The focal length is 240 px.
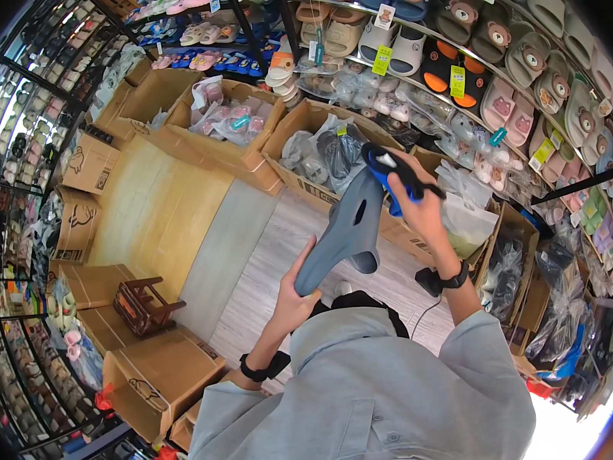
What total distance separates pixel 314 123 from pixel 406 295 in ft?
4.136

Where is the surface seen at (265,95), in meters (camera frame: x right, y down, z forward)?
(-0.202, -0.676, 1.033)

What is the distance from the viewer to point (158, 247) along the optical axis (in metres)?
1.743

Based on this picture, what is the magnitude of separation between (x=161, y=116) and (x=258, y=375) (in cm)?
186.2

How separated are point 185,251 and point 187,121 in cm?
103.2

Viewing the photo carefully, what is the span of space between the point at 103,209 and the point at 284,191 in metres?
2.179

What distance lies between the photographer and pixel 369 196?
0.357 meters

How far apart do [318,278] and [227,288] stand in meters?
1.461

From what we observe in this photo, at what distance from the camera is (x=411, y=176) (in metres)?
0.305

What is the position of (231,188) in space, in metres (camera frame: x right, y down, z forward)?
(-0.584, -0.324, 1.763)

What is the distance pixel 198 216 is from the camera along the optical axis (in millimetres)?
1756

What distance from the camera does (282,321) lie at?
0.366m

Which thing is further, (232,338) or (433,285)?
(232,338)

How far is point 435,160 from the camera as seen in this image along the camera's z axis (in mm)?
953

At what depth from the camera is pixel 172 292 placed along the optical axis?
169.0 cm

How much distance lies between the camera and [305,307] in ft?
1.174

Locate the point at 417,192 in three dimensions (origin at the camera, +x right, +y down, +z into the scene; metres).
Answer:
(0.158, -0.054, 0.305)

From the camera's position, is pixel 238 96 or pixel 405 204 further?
pixel 238 96

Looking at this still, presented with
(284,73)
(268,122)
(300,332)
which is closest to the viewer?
(300,332)

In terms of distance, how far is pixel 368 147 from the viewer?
0.324 meters

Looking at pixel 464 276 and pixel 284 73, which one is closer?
pixel 464 276

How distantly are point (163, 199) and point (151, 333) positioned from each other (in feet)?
3.740

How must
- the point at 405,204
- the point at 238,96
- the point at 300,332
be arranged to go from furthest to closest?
the point at 238,96 → the point at 300,332 → the point at 405,204
